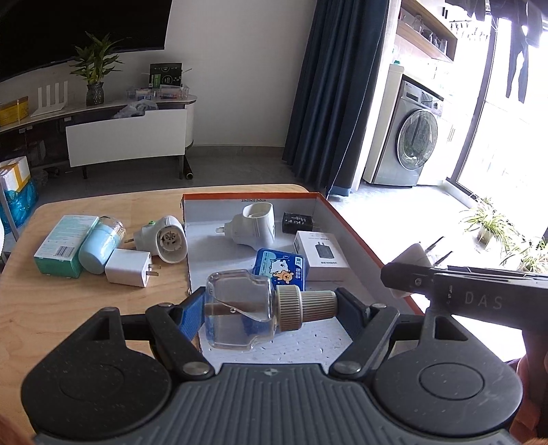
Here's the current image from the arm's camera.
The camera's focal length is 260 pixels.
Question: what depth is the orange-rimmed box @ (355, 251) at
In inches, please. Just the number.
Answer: 13.5

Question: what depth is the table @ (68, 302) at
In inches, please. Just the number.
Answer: 8.5

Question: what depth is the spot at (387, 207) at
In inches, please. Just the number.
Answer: 59.5

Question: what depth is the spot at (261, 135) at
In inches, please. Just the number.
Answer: 66.4

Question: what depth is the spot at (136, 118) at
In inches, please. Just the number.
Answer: 36.0

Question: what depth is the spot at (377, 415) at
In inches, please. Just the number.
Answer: 1.6

